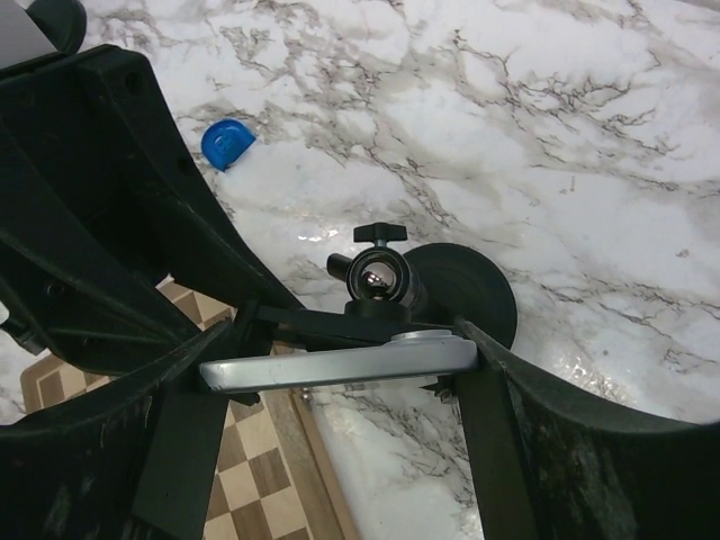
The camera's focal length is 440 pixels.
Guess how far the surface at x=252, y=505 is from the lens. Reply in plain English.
It's roughly 34.6 cm from the lens.
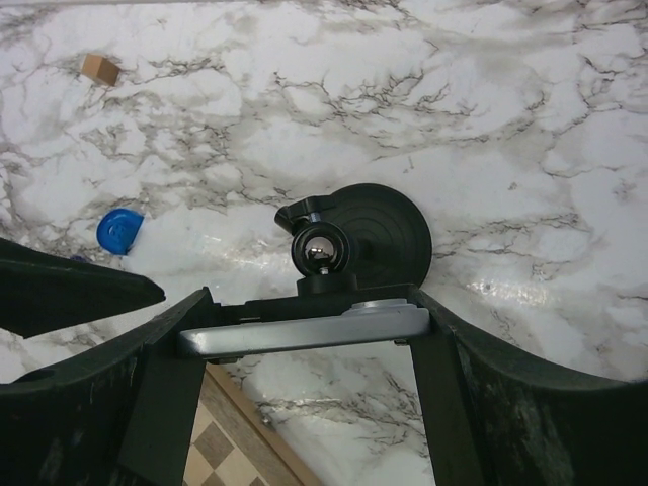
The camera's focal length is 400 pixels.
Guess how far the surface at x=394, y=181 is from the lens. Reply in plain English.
It's roughly 35.6 cm from the lens.
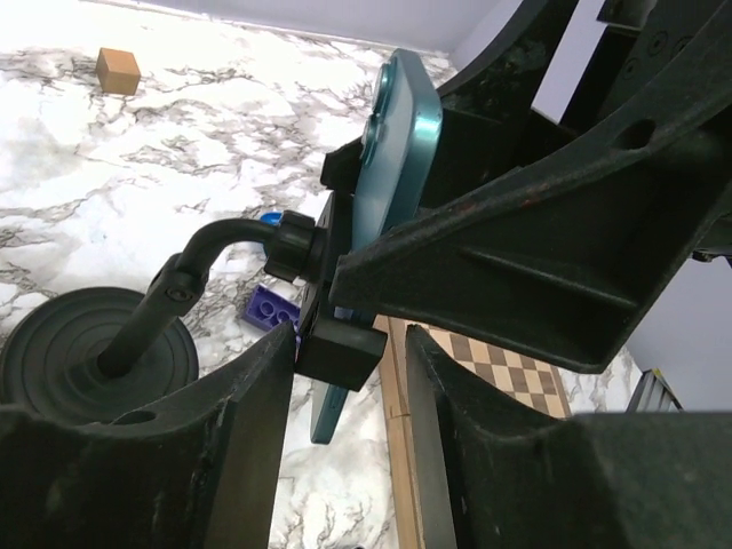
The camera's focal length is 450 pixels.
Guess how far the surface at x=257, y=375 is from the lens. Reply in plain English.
It's roughly 9.9 cm from the lens.
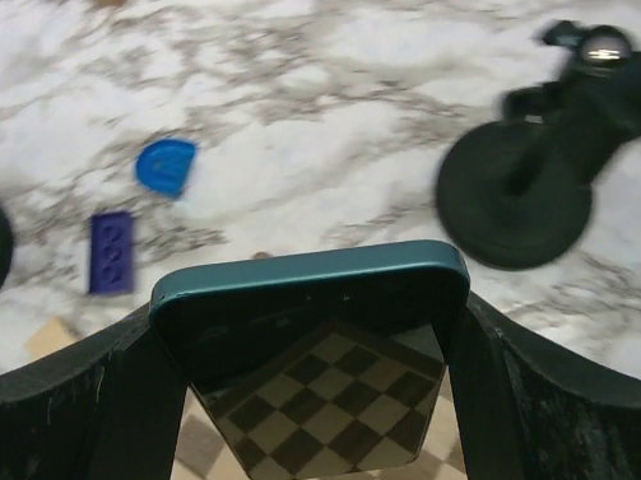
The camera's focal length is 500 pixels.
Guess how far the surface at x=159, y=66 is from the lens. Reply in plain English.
It's roughly 43.6 cm from the lens.
